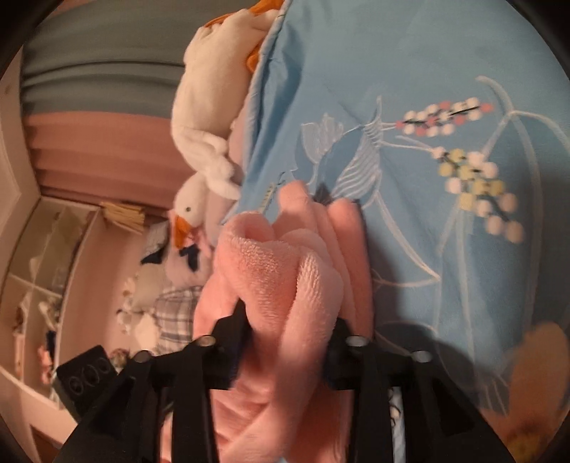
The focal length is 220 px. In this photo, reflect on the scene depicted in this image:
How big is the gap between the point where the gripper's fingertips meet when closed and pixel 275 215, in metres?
0.186

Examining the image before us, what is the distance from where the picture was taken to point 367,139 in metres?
0.136

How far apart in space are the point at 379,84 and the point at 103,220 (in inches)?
81.12

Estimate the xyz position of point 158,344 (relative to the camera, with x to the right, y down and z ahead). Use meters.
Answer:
(-0.653, 0.521, 0.919)

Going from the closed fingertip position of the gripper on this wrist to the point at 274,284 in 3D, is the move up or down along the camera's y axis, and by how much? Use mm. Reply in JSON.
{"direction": "up", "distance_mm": 20}

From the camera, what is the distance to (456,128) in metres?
0.070

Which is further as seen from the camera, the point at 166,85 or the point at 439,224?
the point at 166,85

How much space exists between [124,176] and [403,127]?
1.693m

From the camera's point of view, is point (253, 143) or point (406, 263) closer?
point (406, 263)

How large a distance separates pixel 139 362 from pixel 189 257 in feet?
2.866

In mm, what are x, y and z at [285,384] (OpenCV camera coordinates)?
(0, 57, 77)

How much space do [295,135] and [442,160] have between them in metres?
0.229

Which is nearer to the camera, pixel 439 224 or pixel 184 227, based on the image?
pixel 439 224

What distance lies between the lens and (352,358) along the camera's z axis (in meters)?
0.074

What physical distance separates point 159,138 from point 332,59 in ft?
4.243

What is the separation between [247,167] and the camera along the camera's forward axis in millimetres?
400

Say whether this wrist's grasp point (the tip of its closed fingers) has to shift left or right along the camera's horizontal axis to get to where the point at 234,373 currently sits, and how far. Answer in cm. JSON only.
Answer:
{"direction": "left", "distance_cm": 2.0}

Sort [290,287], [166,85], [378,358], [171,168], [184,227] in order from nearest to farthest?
[378,358] → [290,287] → [184,227] → [166,85] → [171,168]

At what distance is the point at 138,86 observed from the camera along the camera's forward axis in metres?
0.756

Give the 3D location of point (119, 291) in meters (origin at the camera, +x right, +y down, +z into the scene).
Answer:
(-1.278, 0.363, 1.323)

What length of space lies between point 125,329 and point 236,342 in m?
1.666

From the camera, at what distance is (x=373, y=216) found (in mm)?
125

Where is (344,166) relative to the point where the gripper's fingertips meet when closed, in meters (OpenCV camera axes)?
(0.046, -0.098, 0.033)

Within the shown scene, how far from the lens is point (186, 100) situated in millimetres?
392

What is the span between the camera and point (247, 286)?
3.56 inches

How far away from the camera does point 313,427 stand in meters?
0.077

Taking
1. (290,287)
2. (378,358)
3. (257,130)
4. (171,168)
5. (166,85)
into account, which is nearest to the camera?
(378,358)
